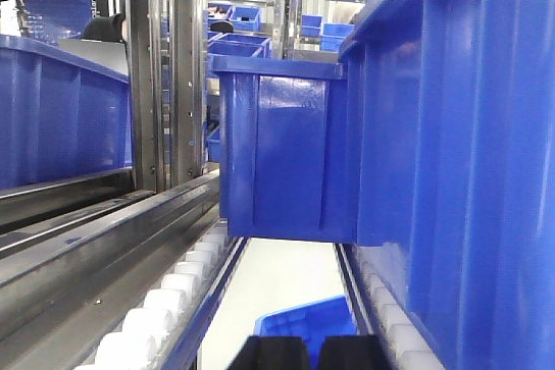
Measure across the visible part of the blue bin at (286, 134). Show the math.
True span ≈ 18.0 cm
Edges: (281, 60), (293, 237)
Apparent span = √((293 - 281)² + (237 - 60)²) = 177 px
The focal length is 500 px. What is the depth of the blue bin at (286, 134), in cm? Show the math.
Distance from the camera = focal length × true span / apparent span = 500 × 18.0 / 177 = 50.8 cm
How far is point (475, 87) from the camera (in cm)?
19.0
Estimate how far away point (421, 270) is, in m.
0.260
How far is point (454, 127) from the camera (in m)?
0.218
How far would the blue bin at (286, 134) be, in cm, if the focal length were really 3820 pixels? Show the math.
Distance from the camera = focal length × true span / apparent span = 3820 × 18.0 / 177 = 388.5 cm
